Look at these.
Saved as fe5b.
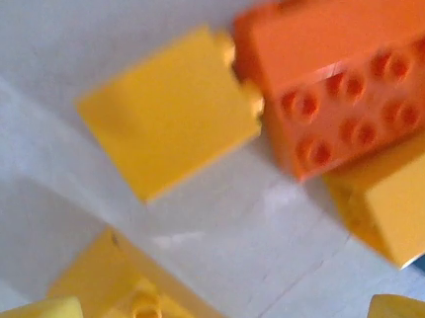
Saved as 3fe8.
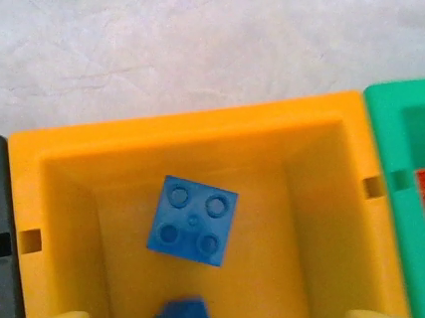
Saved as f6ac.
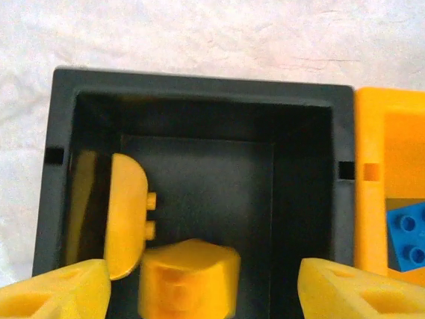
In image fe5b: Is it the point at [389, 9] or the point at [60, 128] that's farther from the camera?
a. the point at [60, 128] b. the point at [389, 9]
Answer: a
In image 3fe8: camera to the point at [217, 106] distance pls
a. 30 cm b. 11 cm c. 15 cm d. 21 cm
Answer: d
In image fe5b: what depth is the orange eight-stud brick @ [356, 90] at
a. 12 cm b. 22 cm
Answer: a
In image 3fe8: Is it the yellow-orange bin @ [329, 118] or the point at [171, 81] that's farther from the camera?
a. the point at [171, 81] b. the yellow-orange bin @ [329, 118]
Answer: a
